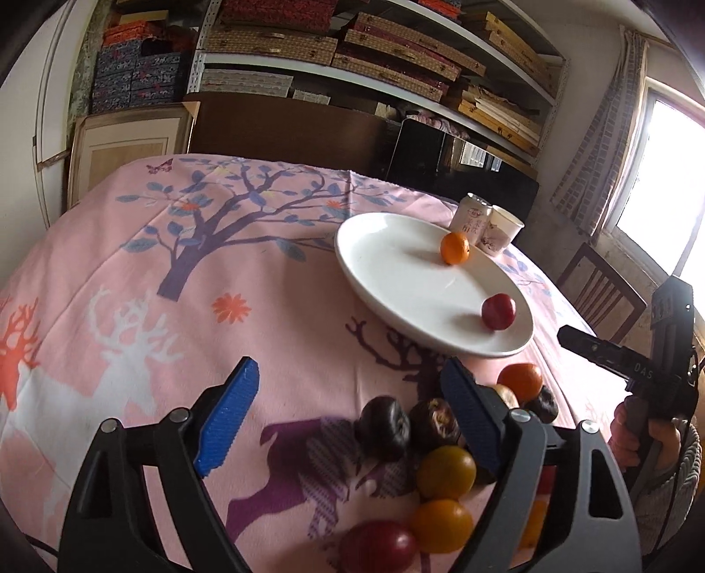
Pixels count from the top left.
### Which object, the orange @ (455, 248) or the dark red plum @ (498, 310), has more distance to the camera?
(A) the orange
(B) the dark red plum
(A)

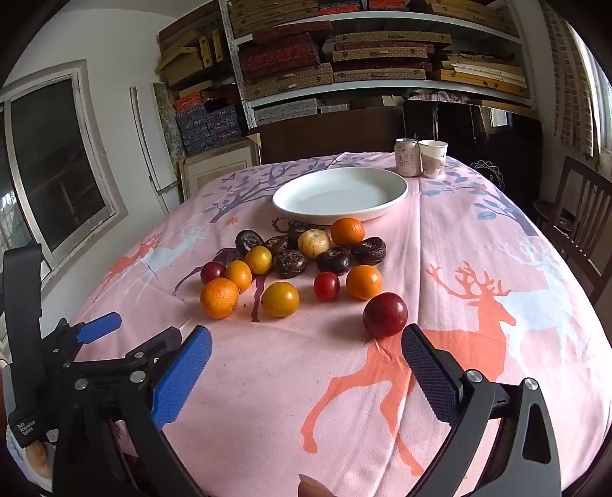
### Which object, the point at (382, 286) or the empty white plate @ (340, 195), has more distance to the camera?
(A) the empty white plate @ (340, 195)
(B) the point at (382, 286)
(A)

